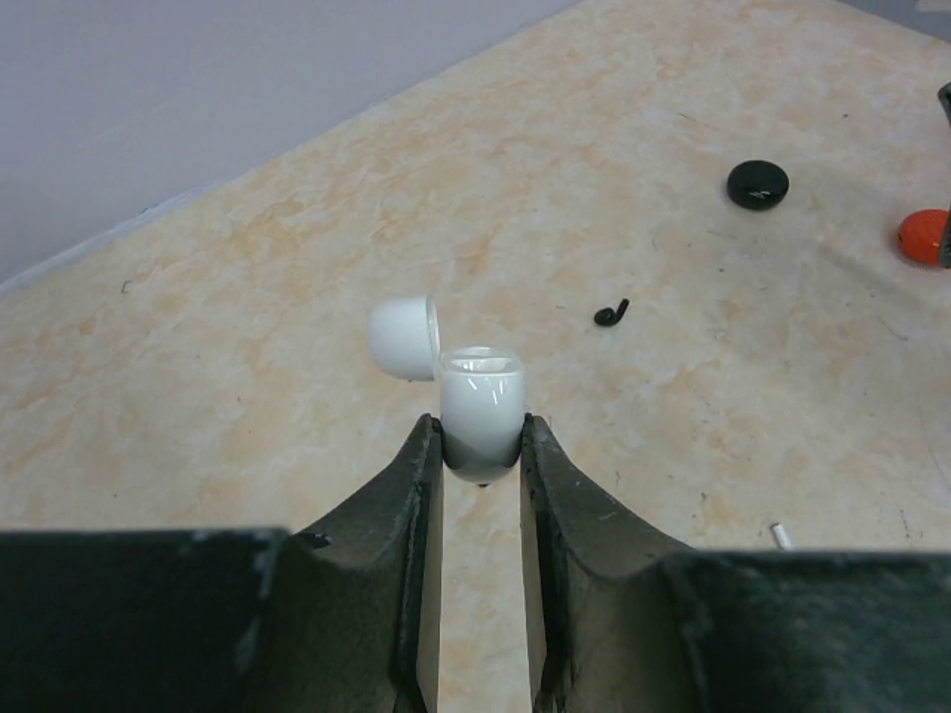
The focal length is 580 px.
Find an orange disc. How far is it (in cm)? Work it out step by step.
Pixel: (923, 229)
Endpoints: (915, 260), (926, 210)
Size in pixels = √((926 - 915)² + (260 - 210)²) = 51 px
Real size ≈ 4.0 cm
Distance from the camera = focal length × real size / size in pixels = 580 × 4.0 / 51 = 45.5 cm
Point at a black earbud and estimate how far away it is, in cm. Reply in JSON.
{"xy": [605, 318], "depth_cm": 43.9}
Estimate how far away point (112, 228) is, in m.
0.557
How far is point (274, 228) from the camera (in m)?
0.540
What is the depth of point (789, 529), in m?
0.349
